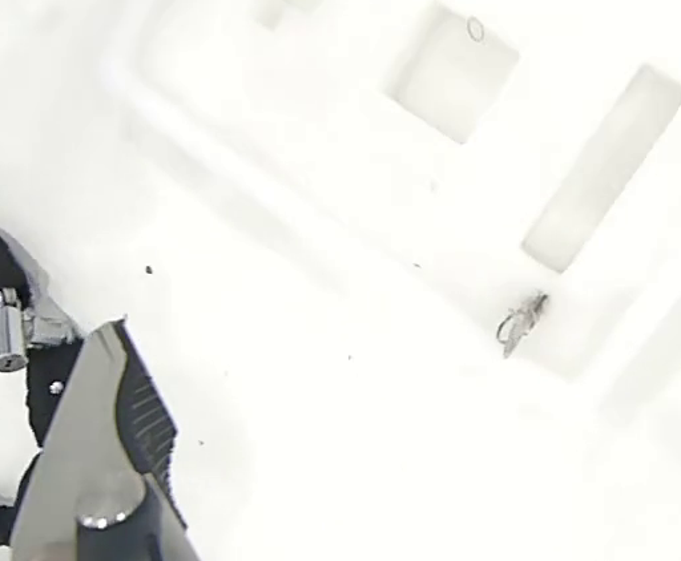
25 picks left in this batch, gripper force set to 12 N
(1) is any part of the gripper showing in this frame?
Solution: Yes, part of it shows at the lower left.
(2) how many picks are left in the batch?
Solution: There are 25 picks left.
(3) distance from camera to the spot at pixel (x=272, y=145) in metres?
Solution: 0.317m
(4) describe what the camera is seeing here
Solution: A gray and black gripper finger sits at the lower left over a bright white surface with recessed shapes, a few dark specks and a small grayish item with a loop on the right.
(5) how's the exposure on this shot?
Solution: It's heavily overexposed, with the white areas nearly washed out.
